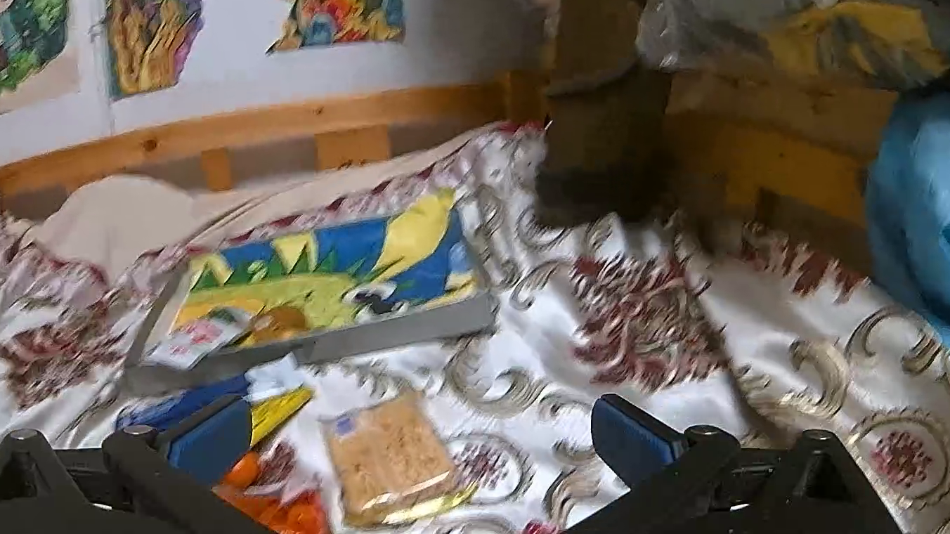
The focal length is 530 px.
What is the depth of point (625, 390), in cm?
36.8
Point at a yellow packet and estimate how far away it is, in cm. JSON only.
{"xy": [275, 407], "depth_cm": 36.8}
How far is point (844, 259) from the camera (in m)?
0.303
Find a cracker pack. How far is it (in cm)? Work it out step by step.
Position in the image: (391, 456)
Edge pixels: (340, 486), (445, 442)
Size in the image = √((445 − 340)² + (486 − 442)²) = 114 px
True size ≈ 7.3 cm
Depth = focal length × true size ÷ size in the image = 530 × 7.3 ÷ 114 = 33.9 cm
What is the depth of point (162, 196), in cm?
71.1
